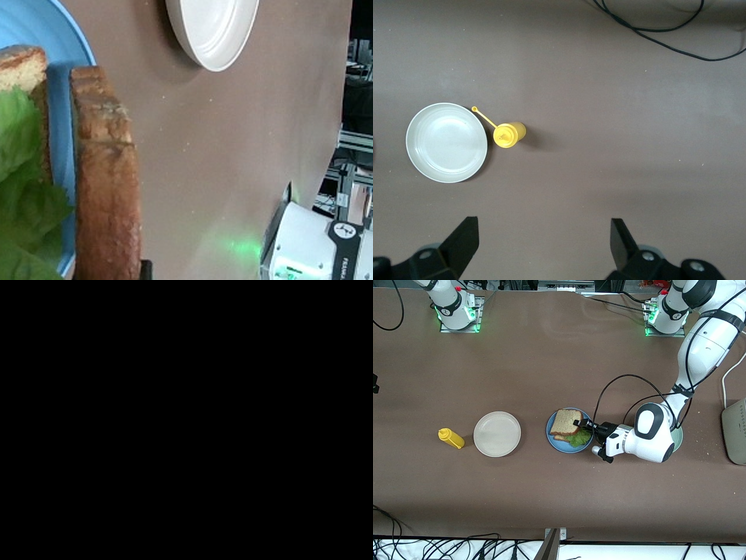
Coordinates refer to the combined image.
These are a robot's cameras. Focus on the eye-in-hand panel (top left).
The distance from the camera to pixel x=4, y=100 is 0.194m.
Ranking the held slice near x=105, y=191 and pixel x=273, y=35 by depth, the farther comes out as pixel x=273, y=35.
The depth at pixel x=143, y=223 is 0.433m.
Between pixel x=119, y=210 and pixel x=40, y=160, the more distant from the lens is pixel x=40, y=160.
